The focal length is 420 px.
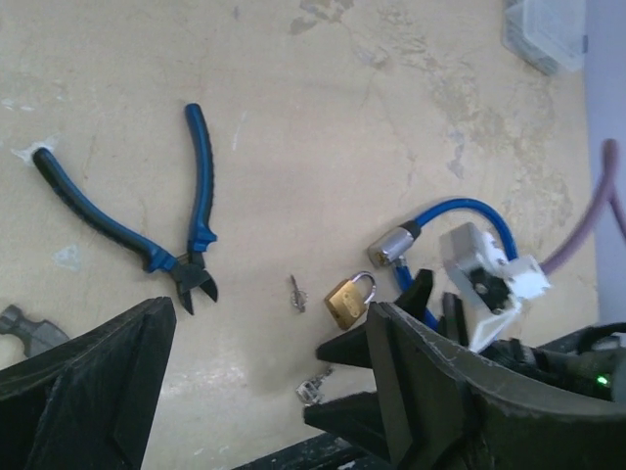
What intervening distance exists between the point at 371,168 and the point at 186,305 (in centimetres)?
22.8

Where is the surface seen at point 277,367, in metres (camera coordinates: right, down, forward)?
(-0.031, 0.113, 0.356)

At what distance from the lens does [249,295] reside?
343 mm

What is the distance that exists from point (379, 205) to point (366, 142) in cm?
6.4

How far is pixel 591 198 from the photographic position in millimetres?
708

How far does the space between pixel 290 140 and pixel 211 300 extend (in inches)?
6.06

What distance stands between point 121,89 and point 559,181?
2.038 feet

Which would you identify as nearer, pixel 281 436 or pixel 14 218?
pixel 14 218

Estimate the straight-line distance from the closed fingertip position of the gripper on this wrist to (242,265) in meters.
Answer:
0.197

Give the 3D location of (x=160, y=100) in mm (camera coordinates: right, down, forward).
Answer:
(-113, -100, 306)

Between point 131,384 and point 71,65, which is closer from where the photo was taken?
point 131,384

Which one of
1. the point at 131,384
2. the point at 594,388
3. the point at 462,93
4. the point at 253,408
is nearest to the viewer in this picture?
the point at 131,384

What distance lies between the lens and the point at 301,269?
0.373 m

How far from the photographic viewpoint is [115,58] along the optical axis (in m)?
0.288

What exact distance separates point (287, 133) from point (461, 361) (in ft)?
1.006

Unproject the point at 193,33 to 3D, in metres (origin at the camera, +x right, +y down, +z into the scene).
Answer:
(-0.093, -0.156, 0.322)

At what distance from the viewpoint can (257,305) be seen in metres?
0.347

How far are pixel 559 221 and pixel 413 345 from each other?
647 millimetres

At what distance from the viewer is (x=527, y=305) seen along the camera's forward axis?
588 millimetres

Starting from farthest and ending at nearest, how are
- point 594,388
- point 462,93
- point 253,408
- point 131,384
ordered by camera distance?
point 462,93 → point 253,408 → point 594,388 → point 131,384

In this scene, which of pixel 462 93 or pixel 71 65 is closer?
pixel 71 65

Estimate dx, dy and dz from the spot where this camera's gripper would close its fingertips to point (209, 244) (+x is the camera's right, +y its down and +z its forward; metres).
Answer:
(-0.065, -0.018, 0.176)

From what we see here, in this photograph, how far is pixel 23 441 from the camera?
63mm

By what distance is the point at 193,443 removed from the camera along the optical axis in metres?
0.311

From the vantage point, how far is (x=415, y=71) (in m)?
0.469

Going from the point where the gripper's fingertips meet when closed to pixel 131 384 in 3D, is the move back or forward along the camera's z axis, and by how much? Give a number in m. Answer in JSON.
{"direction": "back", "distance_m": 0.041}

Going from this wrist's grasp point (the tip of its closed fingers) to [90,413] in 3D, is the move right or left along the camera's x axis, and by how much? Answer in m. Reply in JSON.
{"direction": "left", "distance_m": 0.031}
